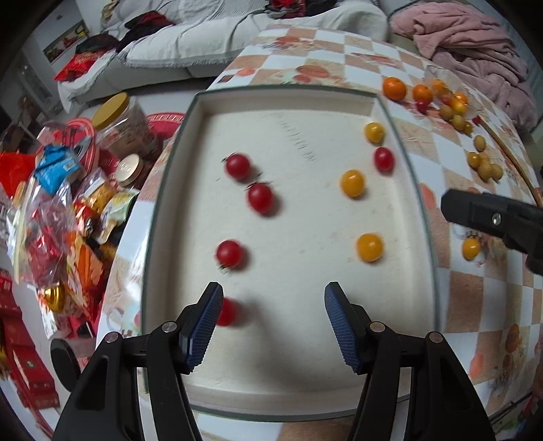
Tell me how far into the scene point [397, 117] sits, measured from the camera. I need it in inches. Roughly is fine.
8in
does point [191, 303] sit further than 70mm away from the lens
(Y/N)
Y
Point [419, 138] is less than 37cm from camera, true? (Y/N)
Y
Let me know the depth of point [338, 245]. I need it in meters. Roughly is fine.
0.16m
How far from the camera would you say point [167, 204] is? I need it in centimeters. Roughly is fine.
15cm
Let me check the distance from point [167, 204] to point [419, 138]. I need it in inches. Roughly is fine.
12in
